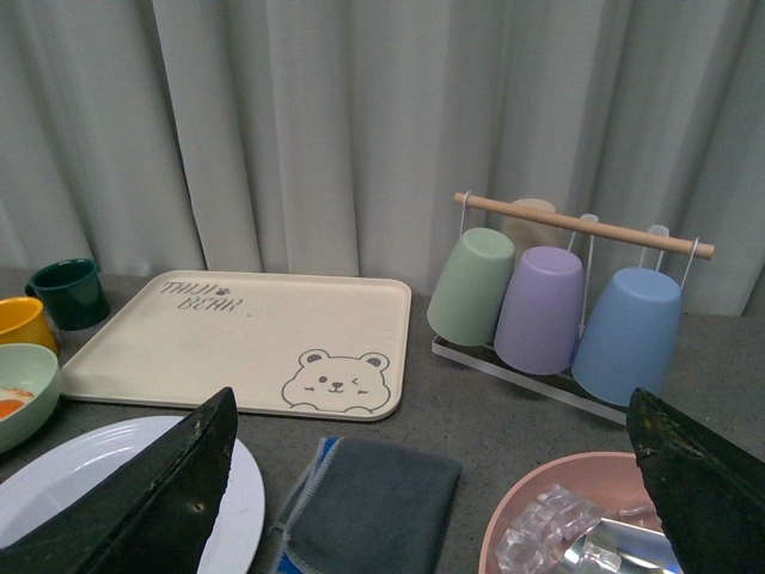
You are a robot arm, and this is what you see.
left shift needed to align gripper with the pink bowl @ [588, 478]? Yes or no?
No.

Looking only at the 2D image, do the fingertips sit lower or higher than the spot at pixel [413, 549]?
Higher.

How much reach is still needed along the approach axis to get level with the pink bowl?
About 13.3 centimetres.

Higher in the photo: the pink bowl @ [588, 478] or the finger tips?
The finger tips.

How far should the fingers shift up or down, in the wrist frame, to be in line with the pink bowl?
Down 19.2 centimetres.

